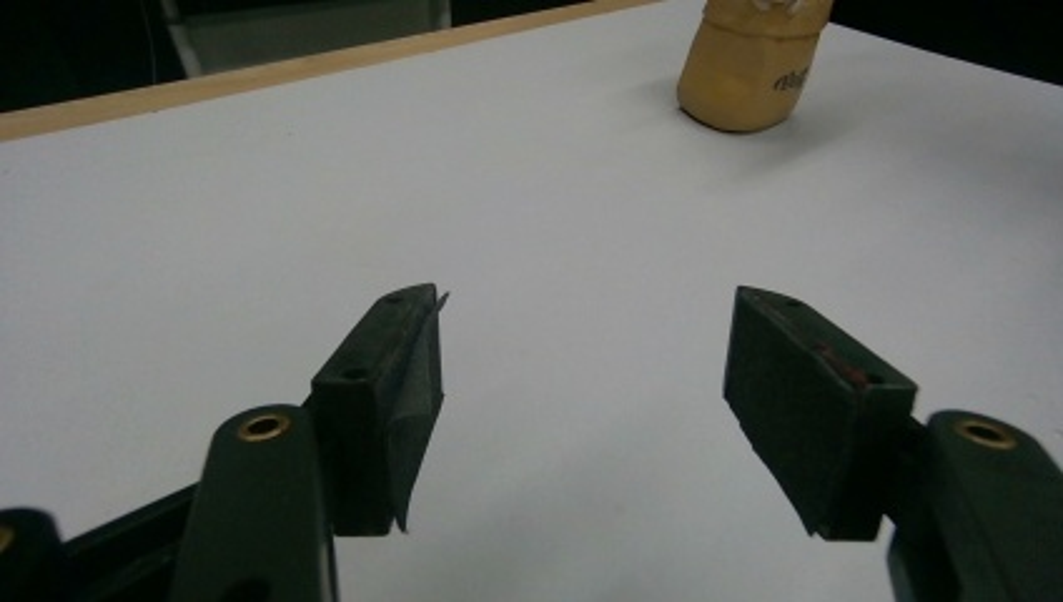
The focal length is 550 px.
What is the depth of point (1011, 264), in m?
0.270
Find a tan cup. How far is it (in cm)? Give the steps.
Location: (750, 68)
Edges: (696, 38), (805, 76)
Apparent span = √((805 − 696)² + (76 − 38)²) = 115 px
Actual span ≈ 7.3 cm
Depth = focal length × actual span ÷ apparent span = 550 × 7.3 ÷ 115 = 34.9 cm
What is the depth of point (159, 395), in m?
0.187
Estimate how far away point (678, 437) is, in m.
0.186
